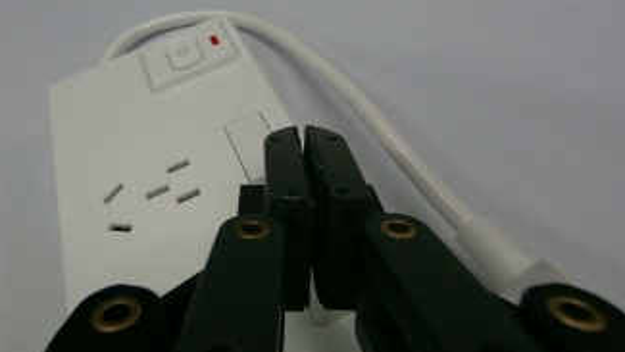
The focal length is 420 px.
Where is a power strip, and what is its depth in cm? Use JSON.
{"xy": [164, 116], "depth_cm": 15.5}
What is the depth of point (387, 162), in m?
0.155
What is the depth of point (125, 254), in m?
0.124
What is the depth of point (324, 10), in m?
0.216
